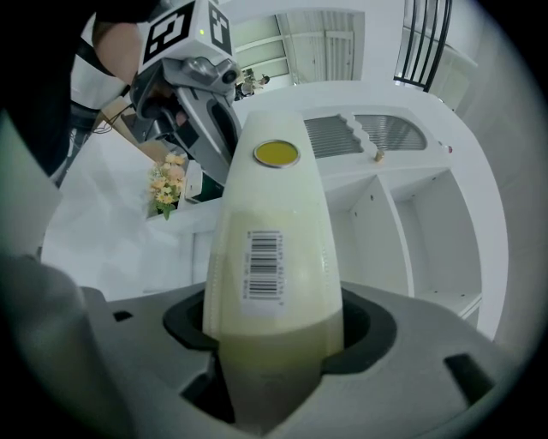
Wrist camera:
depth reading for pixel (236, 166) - 10 centimetres
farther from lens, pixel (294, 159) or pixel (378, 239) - Pixel (378, 239)
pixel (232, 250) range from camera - 7 centimetres
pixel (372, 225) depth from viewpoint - 31 centimetres
